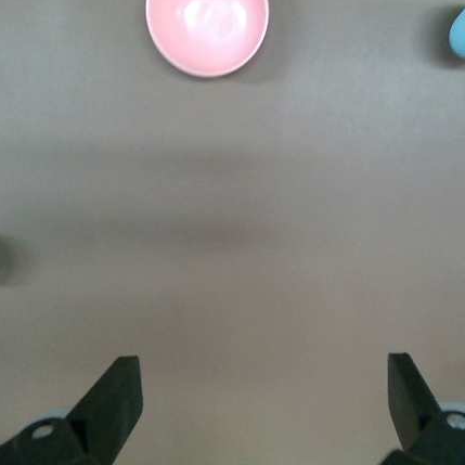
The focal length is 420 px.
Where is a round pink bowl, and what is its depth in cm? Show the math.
Pixel: (208, 7)
Endpoints: (146, 10), (268, 10)
Span in pixels = 268 - 146 = 122 px
Physical span ≈ 13.5 cm
Distance = focal length * physical span / span in pixels = 420 * 13.5 / 122 = 46.5 cm
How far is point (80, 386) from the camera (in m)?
0.63
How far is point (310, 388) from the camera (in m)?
0.62
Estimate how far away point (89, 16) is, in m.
0.51
